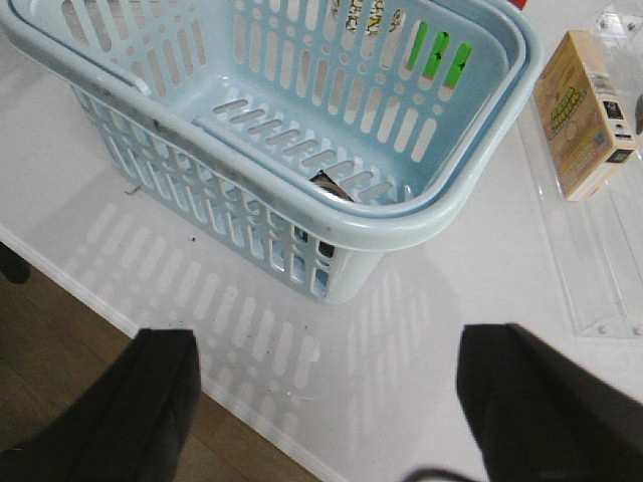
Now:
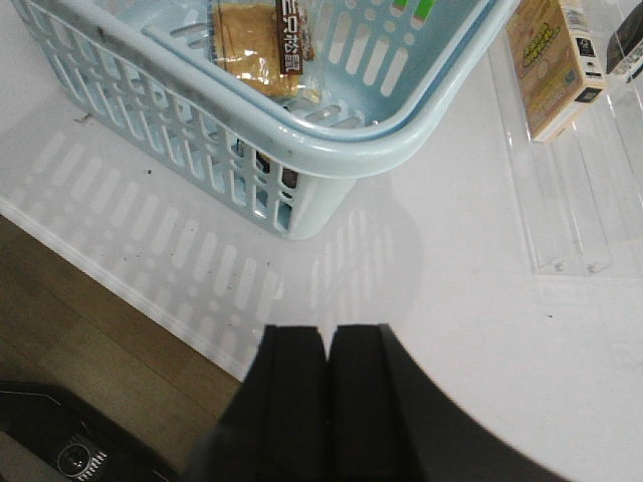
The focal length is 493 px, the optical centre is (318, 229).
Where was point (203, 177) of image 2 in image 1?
[243, 244]
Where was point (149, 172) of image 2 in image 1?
[192, 239]
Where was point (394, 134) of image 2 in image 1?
[427, 208]
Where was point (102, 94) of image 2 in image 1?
[152, 171]
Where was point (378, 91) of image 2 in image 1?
[408, 157]
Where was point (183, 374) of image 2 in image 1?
[218, 434]
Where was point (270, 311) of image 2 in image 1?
[308, 376]
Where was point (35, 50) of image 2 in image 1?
[91, 130]
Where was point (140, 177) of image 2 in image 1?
[184, 244]
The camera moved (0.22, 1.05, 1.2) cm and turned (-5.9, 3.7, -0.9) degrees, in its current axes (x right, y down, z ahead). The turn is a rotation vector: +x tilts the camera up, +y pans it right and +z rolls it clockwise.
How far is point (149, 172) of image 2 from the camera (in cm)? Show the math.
In image 1: (192, 239)
Lens distortion: small
Corrected for the turn = (192, 239) rotated by (5.9, -3.7, 0.9) degrees = (157, 186)
Shift in y = 186 − 172 = 14 px
Pixels from centre = 186 − 229 = -43 px
Depth = (focal length × move down − pixels from centre × move ahead) ÷ shift = (493 × 1.05 − (-43) × 1.2) ÷ 14 = (517.65 − (-51.6)) ÷ 14 = 569.25 ÷ 14 = 40.7 cm
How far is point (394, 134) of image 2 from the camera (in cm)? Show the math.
In image 1: (427, 208)
Lens distortion: small
Corrected for the turn = (427, 208) rotated by (5.9, -3.7, 0.9) degrees = (396, 159)
Shift in y = 159 − 134 = 25 px
Pixels from centre = 159 − 229 = -70 px
Depth = (focal length × move down − pixels from centre × move ahead) ÷ shift = (493 × 1.05 − (-70) × 1.2) ÷ 25 = (517.65 − (-84)) ÷ 25 = 601.65 ÷ 25 = 24.1 cm
